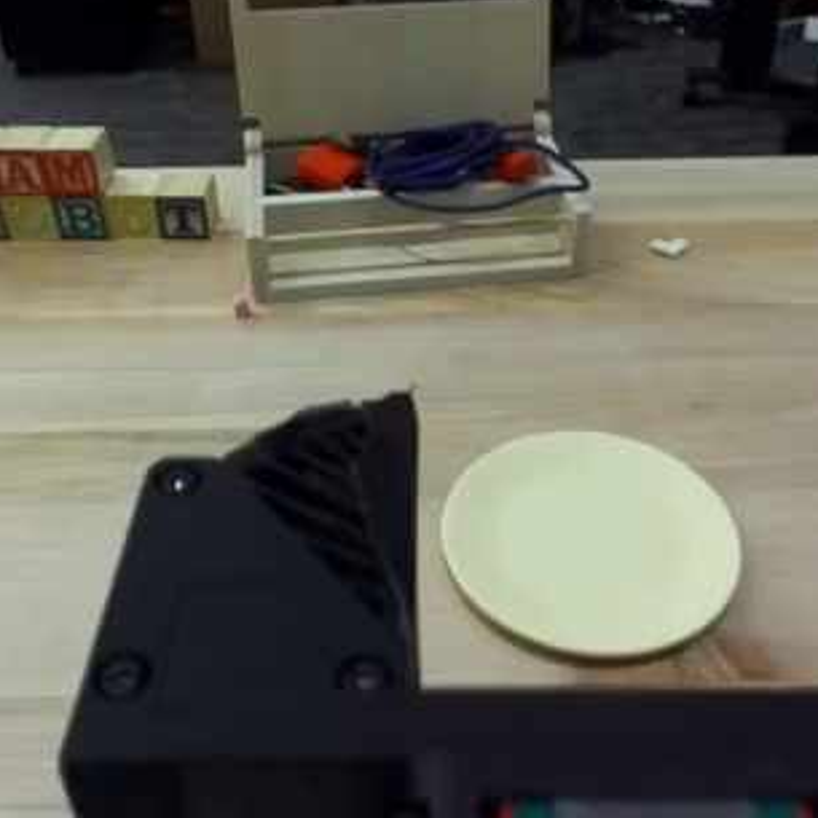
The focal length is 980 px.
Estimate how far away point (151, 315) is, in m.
0.520
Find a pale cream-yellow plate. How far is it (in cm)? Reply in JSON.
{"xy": [583, 527], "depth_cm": 39.0}
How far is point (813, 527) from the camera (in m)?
0.393
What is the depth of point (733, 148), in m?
2.626
